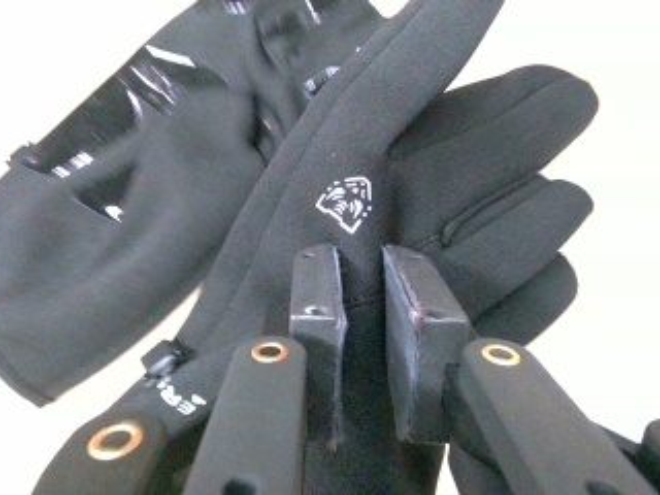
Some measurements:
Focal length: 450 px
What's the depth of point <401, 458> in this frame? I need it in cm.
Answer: 9.4
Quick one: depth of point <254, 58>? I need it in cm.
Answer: 16.6
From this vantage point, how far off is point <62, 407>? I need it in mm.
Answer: 149
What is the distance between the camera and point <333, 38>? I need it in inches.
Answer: 6.6
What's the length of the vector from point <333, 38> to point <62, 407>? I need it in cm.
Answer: 16.3
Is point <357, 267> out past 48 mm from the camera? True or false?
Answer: true
